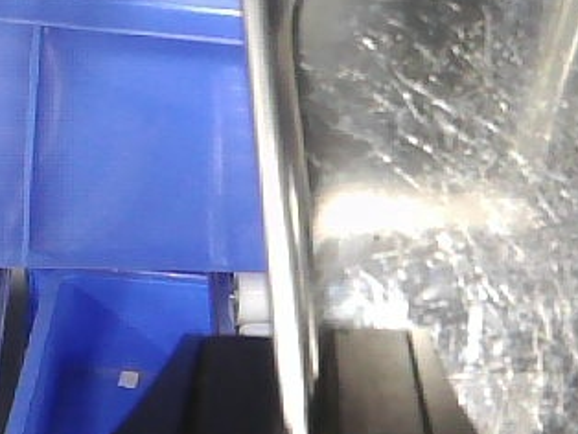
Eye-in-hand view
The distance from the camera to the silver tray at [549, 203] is 17.9cm.
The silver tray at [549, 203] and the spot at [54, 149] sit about 26.3cm from each other.
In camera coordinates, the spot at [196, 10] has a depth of 34.0cm.
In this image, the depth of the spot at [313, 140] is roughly 16.9cm.
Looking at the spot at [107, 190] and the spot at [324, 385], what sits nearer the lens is the spot at [324, 385].
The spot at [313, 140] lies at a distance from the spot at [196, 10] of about 18.7cm.
